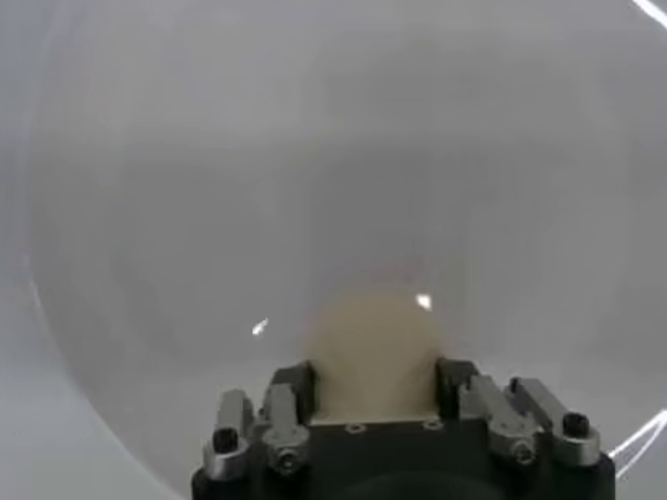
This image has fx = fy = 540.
* **the spot at column 60, row 334 camera range:** 247 mm
* **the spot at column 569, row 335–the spot at column 60, row 334 distance:** 241 mm
* **3D dist the spot at column 607, row 405 to the spot at column 2, row 410:** 290 mm
* **the spot at column 102, row 387 z-depth:** 248 mm
